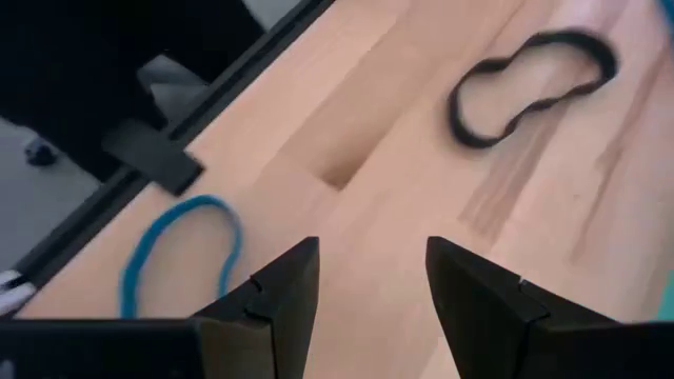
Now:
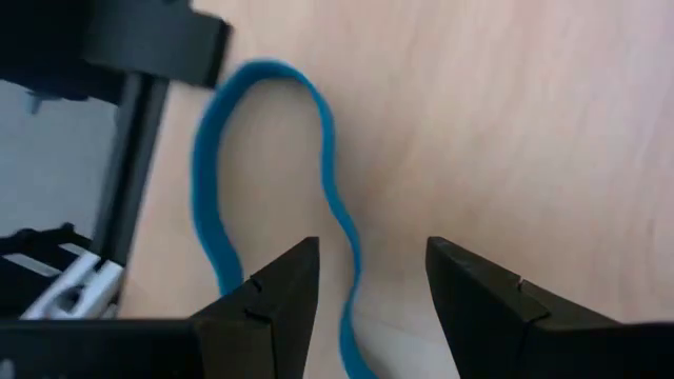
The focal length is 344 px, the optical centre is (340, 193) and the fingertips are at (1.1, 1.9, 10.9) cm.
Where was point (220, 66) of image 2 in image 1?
[187, 187]
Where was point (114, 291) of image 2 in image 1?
[17, 306]
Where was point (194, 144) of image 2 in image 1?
[150, 225]
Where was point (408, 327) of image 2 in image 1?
out of view
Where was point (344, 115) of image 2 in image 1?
[252, 242]
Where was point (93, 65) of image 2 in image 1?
[104, 151]
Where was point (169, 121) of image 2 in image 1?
[133, 205]
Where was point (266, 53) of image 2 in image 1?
[218, 192]
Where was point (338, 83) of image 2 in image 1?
[255, 222]
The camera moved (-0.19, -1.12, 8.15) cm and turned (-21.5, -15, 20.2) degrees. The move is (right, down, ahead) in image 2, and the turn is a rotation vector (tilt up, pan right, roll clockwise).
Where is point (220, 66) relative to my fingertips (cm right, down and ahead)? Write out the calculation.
Same point in image 1: (187, 187)
Lens distortion: small
Without the rotation = (187, 187) rotated by (21.5, 15, -20.2) degrees = (264, 97)
Parallax in x = 264 − 220 = 44 px
Pixels from centre = 264 − 340 = -76 px
Depth = (focal length × move right − pixels from centre × move ahead) / parallax = (344 × (-0.19) − (-76) × 8.15) / 44 = (-65.36 − (-619.4)) / 44 = 554.04 / 44 = 12.6 cm
Right of the camera = (x − centre x) × depth / focal length = (220 − 340) × 12.6 / 344 = -4.4 cm
Down from the camera = (y − centre y) × depth / focal length = (66 − 193) × 12.6 / 344 = -4.7 cm
Offset = (right, down, depth) − fingertips = (-4.4, -4.7, 12.6) − (1.1, 1.9, 10.9) = (-5.5, -6.6, 1.7) cm
Between the fingers? no
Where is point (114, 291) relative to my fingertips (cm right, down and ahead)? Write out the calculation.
Same point in image 1: (17, 306)
Lens distortion: small
Without the rotation = (17, 306) rotated by (21.5, 15, -20.2) degrees = (196, 234)
Parallax in x = 196 − 114 = 82 px
Pixels from centre = 196 − 340 = -144 px
Depth = (focal length × move right − pixels from centre × move ahead) / parallax = (344 × (-0.19) − (-144) × 8.15) / 82 = (-65.36 − (-1173.6)) / 82 = 1108.24 / 82 = 13.5 cm
Right of the camera = (x − centre x) × depth / focal length = (114 − 340) × 13.5 / 344 = -8.9 cm
Down from the camera = (y − centre y) × depth / focal length = (291 − 193) × 13.5 / 344 = 3.8 cm
Offset = (right, down, depth) − fingertips = (-8.9, 3.8, 13.5) − (1.1, 1.9, 10.9) = (-10.0, 1.9, 2.6) cm
Between the fingers? no
